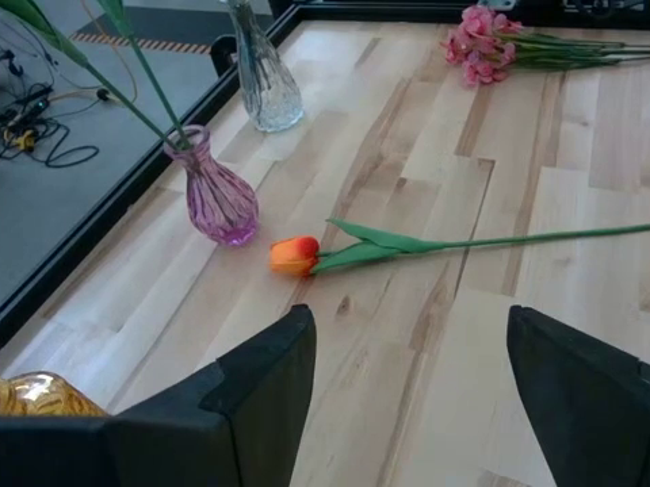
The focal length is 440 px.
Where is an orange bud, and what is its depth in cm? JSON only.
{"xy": [293, 252], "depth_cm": 36.7}
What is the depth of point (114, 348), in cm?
36.3
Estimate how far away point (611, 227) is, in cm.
36.9
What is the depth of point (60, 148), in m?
2.12
